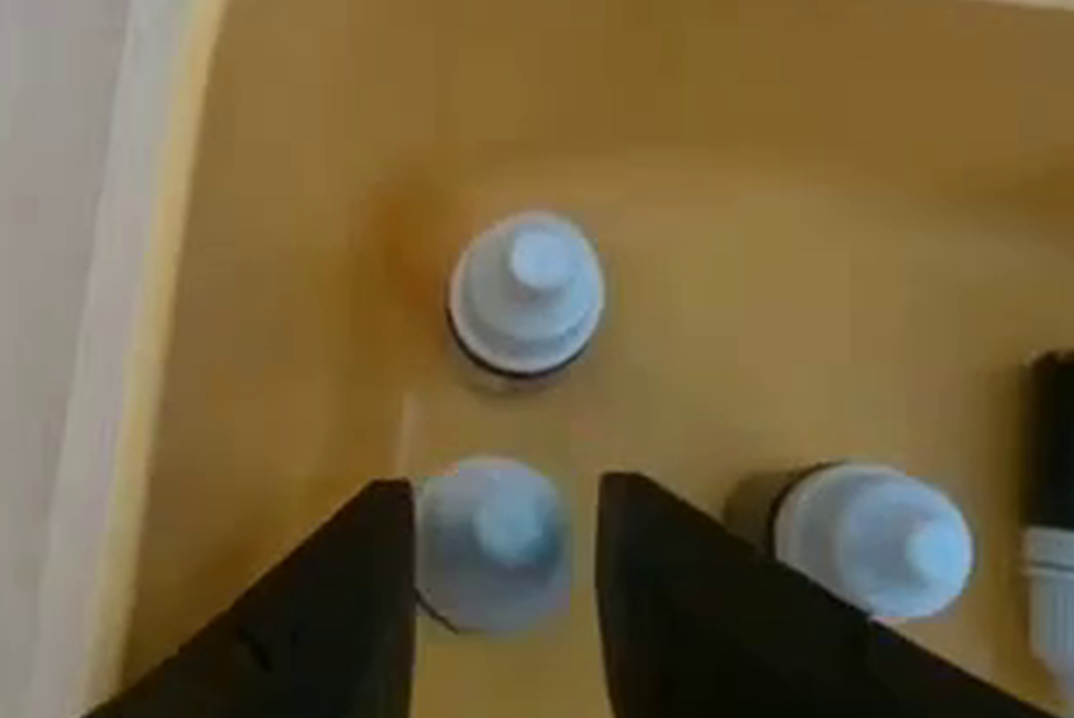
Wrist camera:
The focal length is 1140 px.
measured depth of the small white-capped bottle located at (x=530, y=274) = 12.2 cm
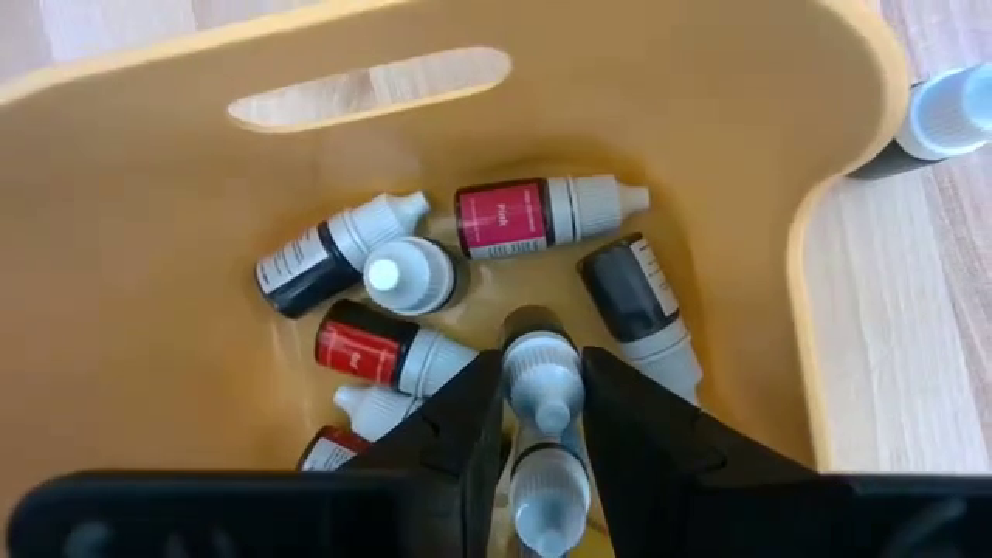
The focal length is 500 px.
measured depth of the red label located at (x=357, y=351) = 12.8 cm
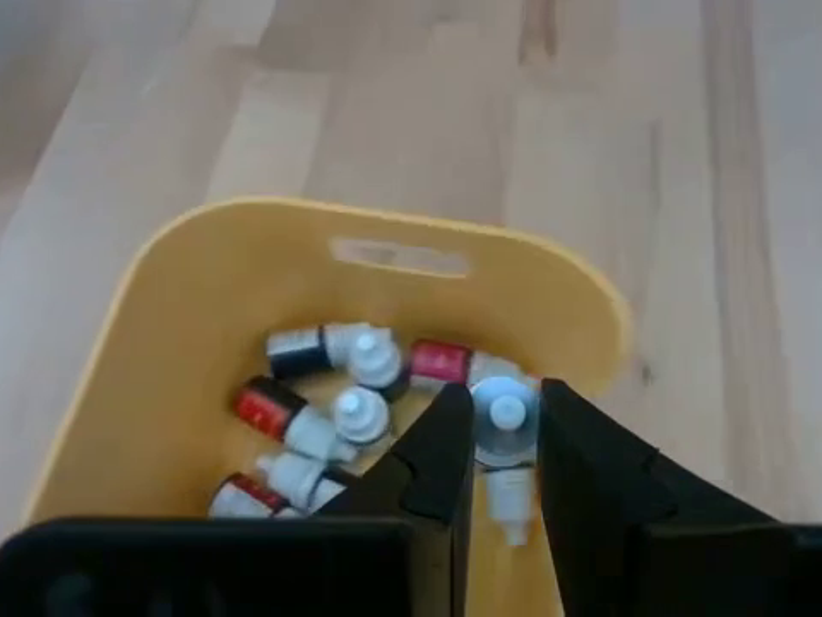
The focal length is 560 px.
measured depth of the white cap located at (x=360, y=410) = 18.1 cm
